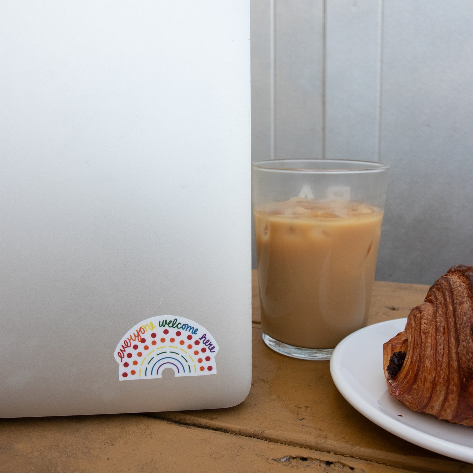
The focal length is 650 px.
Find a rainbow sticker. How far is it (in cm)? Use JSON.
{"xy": [165, 349], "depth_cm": 33.2}
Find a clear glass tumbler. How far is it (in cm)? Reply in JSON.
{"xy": [315, 248], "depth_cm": 40.4}
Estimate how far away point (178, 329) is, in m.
0.33
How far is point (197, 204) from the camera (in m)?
0.32
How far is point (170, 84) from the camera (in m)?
0.31
